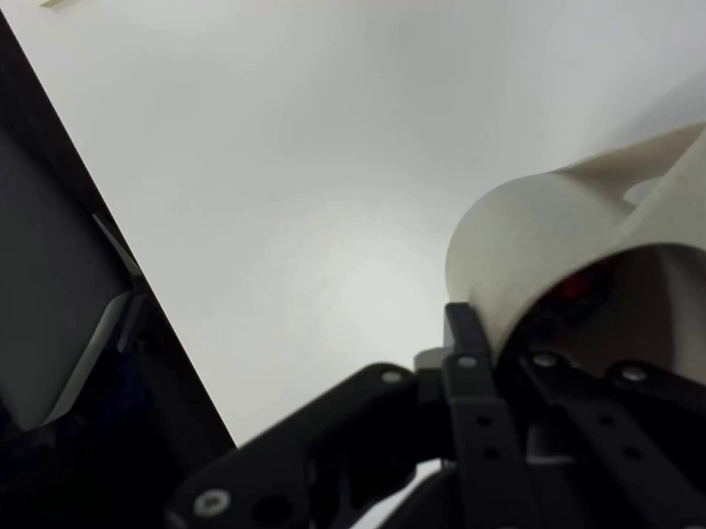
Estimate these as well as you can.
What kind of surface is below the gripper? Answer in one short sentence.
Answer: It is a plain, smooth white surface with a straight edge, like a tabletop.
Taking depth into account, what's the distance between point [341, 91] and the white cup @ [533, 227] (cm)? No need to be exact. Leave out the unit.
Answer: 25
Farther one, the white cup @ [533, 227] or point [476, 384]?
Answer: white cup @ [533, 227]
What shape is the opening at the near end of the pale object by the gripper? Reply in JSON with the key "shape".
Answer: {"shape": "round"}
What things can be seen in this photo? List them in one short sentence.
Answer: There is a black gripper, a pale cup-like object with something dark and red inside, a white surface, and a dark area past its edge.
